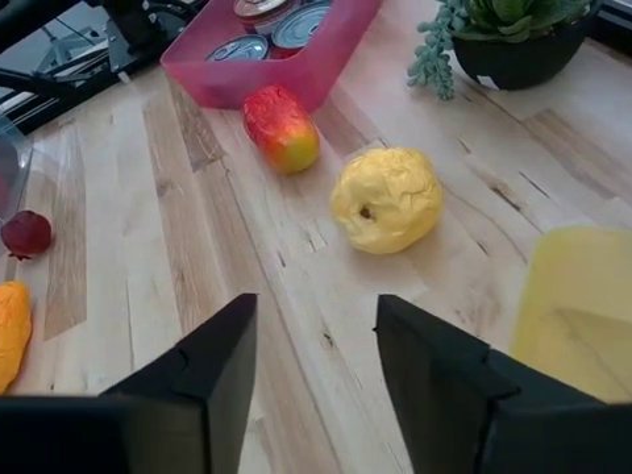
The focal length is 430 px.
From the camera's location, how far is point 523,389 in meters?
0.064

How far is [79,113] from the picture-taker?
1.949 ft

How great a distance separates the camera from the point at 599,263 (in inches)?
8.71

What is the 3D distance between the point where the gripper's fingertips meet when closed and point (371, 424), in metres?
0.168

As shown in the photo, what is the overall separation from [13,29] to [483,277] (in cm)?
102.7

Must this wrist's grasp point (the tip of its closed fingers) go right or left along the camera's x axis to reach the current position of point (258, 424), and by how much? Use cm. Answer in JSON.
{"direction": "left", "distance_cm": 3.7}

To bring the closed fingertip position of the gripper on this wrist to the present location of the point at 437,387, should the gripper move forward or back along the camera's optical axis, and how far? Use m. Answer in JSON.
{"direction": "back", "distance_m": 0.034}

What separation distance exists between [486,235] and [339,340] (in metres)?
0.122

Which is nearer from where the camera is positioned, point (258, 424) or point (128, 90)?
point (258, 424)

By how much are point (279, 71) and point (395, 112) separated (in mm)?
112

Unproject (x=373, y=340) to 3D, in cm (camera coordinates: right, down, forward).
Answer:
(3.6, 6.6, 27.7)

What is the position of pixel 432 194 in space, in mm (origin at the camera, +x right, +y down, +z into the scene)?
(72, -27, 276)

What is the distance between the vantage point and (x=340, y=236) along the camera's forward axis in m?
0.333

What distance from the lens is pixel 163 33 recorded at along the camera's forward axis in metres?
0.604

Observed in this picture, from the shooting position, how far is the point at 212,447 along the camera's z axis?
0.063 metres

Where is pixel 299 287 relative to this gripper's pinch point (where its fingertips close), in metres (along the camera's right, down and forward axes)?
(-0.013, 0.018, 0.207)

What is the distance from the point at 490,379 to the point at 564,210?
0.873 ft

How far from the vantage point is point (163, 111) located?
20.55 inches

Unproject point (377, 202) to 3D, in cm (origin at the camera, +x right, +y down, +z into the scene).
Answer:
(3.8, -2.2, 27.3)

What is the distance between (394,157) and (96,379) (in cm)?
27.7

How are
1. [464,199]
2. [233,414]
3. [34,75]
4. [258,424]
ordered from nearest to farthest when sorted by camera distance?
1. [233,414]
2. [258,424]
3. [464,199]
4. [34,75]

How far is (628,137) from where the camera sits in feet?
1.019

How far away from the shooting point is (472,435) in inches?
2.59

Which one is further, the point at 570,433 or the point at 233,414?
the point at 233,414

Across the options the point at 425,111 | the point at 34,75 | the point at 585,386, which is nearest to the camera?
the point at 585,386

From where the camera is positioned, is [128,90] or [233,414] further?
[128,90]

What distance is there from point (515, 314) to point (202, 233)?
0.253 metres
